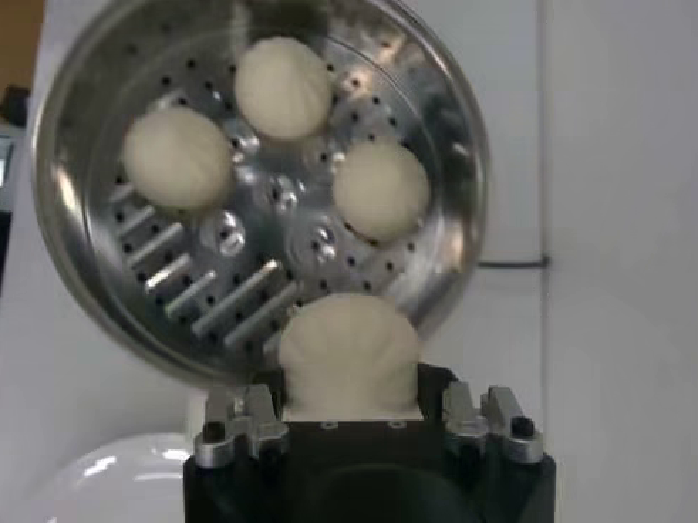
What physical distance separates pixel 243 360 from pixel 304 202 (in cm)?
13.1

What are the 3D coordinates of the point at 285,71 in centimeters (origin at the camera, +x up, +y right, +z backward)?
(13.6, -4.6, -33.7)

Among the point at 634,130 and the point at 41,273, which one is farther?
the point at 634,130

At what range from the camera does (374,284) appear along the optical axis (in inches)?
14.63

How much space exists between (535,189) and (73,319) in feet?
1.767

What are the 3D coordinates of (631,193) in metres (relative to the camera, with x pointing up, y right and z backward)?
(0.083, 0.347, -0.587)

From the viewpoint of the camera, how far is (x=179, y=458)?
0.442 meters

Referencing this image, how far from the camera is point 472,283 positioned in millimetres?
541

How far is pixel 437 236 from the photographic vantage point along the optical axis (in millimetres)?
368

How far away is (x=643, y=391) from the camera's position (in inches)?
21.55

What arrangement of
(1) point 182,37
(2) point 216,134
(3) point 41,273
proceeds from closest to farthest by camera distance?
(2) point 216,134 < (1) point 182,37 < (3) point 41,273

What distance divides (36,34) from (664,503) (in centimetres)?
163.0

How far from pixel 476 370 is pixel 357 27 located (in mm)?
368

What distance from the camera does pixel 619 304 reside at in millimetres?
561

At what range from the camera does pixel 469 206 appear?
32.7cm

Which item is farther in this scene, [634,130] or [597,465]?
[634,130]

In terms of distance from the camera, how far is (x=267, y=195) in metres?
0.368

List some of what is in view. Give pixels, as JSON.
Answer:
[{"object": "held bun", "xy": [349, 354]}]
